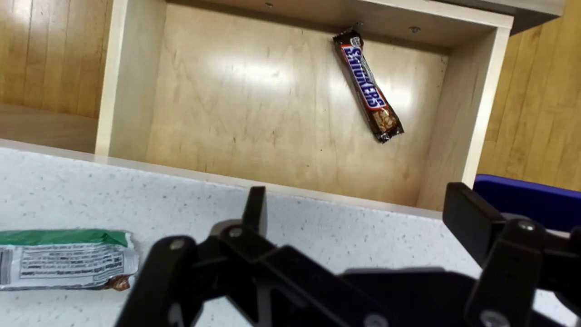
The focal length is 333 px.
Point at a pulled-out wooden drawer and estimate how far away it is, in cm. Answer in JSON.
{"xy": [254, 122], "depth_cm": 40.8}
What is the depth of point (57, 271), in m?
0.236
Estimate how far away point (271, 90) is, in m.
0.405
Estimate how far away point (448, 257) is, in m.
0.270
